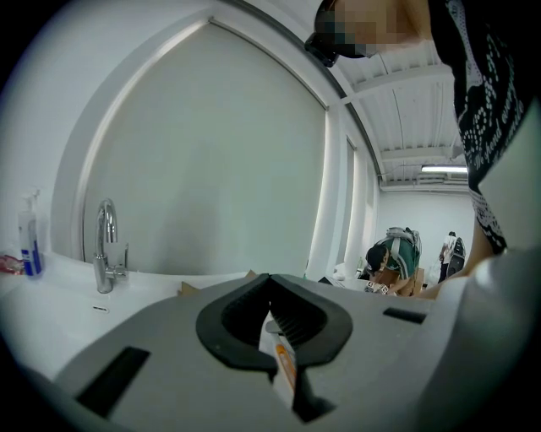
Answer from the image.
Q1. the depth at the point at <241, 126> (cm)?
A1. The depth is 62.3 cm.

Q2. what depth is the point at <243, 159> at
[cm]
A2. It's about 66.0 cm away.

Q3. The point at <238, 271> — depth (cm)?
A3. Roughly 70.8 cm.

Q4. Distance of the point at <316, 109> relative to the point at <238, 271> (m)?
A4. Around 1.619 m, point to point.

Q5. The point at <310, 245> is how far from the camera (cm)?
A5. 114.1 cm.

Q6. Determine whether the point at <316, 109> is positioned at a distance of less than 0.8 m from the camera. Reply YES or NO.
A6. NO

